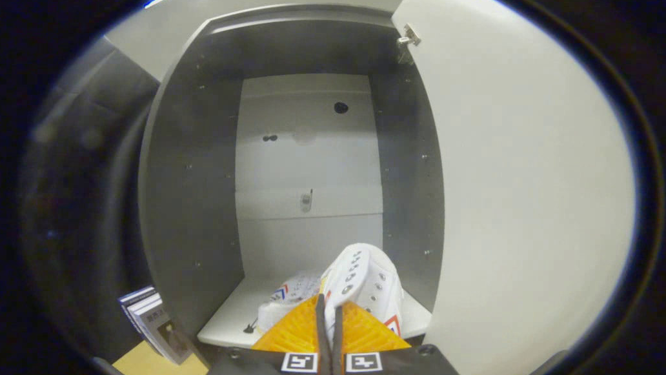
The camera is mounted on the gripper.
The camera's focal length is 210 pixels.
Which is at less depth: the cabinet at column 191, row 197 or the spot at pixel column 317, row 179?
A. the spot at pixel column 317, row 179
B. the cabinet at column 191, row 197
B
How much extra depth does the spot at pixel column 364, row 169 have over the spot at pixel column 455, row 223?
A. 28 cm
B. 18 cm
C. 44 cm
A
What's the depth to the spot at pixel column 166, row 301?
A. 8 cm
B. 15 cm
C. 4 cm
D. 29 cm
B
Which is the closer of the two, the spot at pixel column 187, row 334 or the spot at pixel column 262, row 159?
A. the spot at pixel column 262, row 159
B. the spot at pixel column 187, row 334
B
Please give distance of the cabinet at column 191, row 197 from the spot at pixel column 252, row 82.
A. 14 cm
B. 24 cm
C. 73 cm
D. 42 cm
D
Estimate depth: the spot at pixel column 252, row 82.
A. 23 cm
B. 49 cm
B
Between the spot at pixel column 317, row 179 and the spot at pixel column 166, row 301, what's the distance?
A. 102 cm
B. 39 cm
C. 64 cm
B
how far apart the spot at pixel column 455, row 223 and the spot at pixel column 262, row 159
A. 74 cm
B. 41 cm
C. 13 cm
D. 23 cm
B
